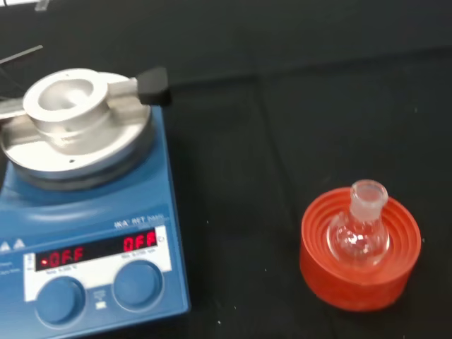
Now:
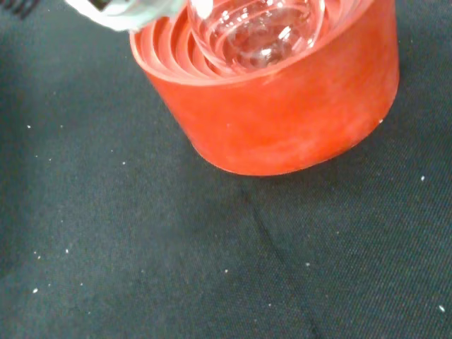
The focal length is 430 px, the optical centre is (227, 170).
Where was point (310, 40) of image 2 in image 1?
[377, 262]
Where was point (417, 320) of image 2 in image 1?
out of view
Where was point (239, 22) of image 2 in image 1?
[350, 242]
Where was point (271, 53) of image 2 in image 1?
[358, 259]
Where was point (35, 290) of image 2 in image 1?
[219, 322]
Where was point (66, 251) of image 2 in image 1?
[234, 307]
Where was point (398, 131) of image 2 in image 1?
[399, 310]
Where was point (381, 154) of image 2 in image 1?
[390, 318]
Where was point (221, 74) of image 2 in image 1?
[333, 258]
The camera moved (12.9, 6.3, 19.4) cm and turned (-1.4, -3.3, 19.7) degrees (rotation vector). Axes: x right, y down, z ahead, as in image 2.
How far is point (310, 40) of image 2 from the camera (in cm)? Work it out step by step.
Same point in image 1: (377, 262)
Lens distortion: small
Corrected for the turn = (377, 262) rotated by (1.4, 3.3, -19.7) degrees = (425, 192)
Disparity in y = 192 - 40 = 152 px
Pixels from centre = 192 - 170 = 22 px
Depth = (focal length · move down - pixels from centre · move ahead) / disparity = (430 · 6.3 - 22 · 19.4) / 152 = (2709 - 426.8) / 152 = 2282.2 / 152 = 15.0 cm
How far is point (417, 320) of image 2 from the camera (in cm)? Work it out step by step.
Same point in image 1: out of view, so can't triangulate
Estimated depth ≈ 11.8 cm
